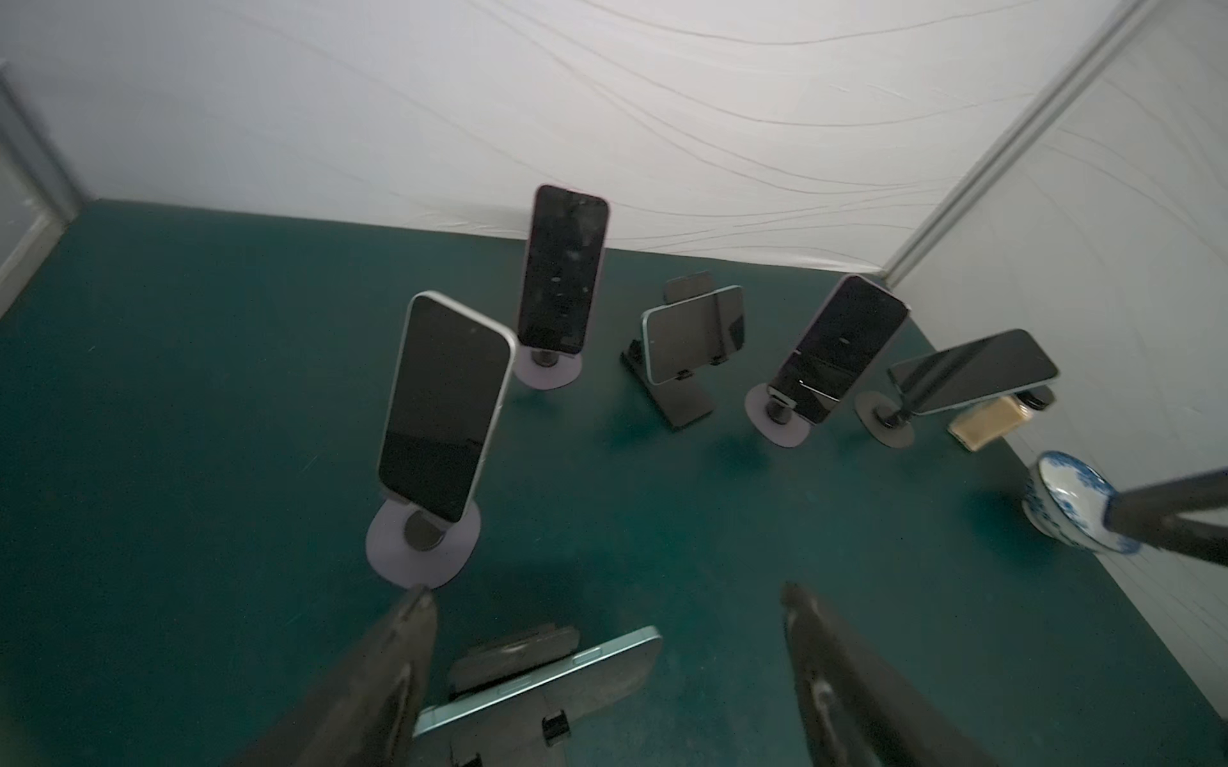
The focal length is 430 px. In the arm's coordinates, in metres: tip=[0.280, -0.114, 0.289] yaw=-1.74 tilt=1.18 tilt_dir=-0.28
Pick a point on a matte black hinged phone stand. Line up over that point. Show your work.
Matte black hinged phone stand: pixel (684, 403)
Spot straight below the gripper: (516, 700)
Offset right in the picture ≈ 0.170 m
Offset up in the picture ≈ 0.274 m
Picture right, in the arm's axes = (cos(yaw), sin(yaw)) = (cos(-1.74), sin(-1.74)) = (-0.168, -0.986)
Picture up, in the arm's axes = (-sin(yaw), cos(yaw)) = (0.986, -0.168)
Move = offset right × picture right + offset up × picture up = 0.170 × (-0.168, -0.986) + 0.274 × (0.986, -0.168) = (0.242, -0.214) m
Goal = tip + move = (0.280, -0.114) + (0.242, -0.214) = (0.522, -0.328) m
Length of the move = √(0.242² + (-0.214)²) = 0.323 m
Lined up to begin with (within 0.02 m)? 0.323 ≥ 0.02, so no
